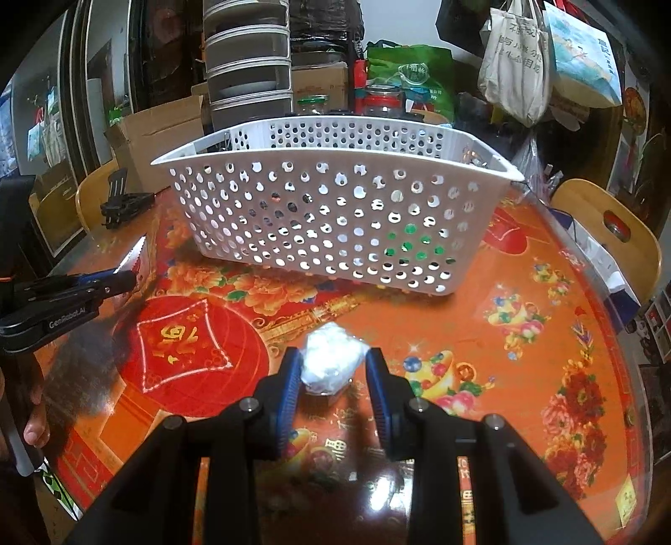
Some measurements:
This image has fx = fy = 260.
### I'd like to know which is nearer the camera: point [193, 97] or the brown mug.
I can't find the brown mug in this picture.

